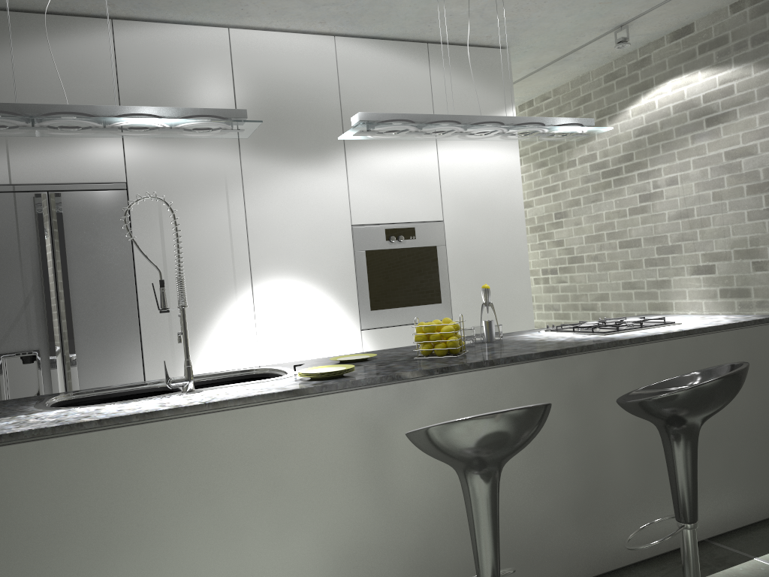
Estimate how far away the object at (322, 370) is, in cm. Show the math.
Endpoints: (298, 374), (354, 368)
Physical span ≈ 21.5 cm
Span in pixels = √((354 − 298)² + (374 − 368)²) = 56 px
Focal length ≈ 670 px
Distance from the camera = focal length × physical span / span in pixels = 670 × 21.5 / 56 = 257.2 cm
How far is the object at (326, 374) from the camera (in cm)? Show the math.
Endpoints: (298, 375), (354, 370)
Physical span ≈ 21.3 cm
Span in pixels = √((354 − 298)² + (375 − 370)²) = 56 px
Distance from the camera = focal length × physical span / span in pixels = 670 × 21.3 / 56 = 254.8 cm
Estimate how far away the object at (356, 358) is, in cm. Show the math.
Endpoints: (331, 359), (376, 354)
Physical span ≈ 20.8 cm
Span in pixels = √((376 − 331)² + (359 − 354)²) = 45 px
Distance from the camera = focal length × physical span / span in pixels = 670 × 20.8 / 45 = 309.7 cm
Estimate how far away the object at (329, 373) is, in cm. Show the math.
Endpoints: (299, 376), (354, 370)
Physical span ≈ 21.0 cm
Span in pixels = √((354 − 299)² + (376 − 370)²) = 55 px
Distance from the camera = focal length × physical span / span in pixels = 670 × 21.0 / 55 = 255.8 cm
